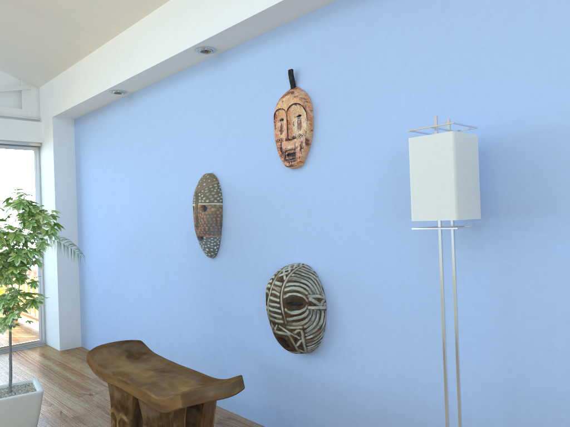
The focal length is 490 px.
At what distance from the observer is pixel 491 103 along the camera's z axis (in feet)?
5.94

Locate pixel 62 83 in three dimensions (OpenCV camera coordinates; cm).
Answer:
(-201, -117, 444)

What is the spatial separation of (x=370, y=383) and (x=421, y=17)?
160 cm

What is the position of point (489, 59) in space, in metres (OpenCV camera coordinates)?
(0.75, -0.57, 1.82)

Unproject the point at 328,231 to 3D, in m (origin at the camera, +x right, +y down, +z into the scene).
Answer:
(0.21, 0.09, 2.41)

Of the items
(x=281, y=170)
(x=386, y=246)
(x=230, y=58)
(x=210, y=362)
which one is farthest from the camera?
(x=210, y=362)

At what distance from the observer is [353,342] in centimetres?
231

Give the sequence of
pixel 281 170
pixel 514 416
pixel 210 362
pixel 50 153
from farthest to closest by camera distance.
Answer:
pixel 50 153
pixel 210 362
pixel 281 170
pixel 514 416

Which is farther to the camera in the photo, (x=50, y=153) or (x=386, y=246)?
(x=50, y=153)

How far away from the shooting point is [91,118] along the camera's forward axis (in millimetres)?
4484

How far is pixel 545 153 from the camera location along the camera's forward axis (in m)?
1.68

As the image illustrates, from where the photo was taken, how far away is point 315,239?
8.12 ft

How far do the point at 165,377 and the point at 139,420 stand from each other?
29 centimetres

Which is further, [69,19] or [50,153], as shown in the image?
[50,153]

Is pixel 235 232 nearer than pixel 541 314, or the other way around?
pixel 541 314

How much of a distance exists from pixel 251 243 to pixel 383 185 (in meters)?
0.97

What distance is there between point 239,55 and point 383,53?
1033mm

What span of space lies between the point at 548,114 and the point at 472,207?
15.6 inches

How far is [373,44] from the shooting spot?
2.19 meters

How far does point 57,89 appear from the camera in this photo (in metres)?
4.53

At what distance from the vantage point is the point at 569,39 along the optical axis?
1619mm

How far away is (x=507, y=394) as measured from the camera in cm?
179

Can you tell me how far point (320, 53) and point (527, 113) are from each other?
1.06 meters
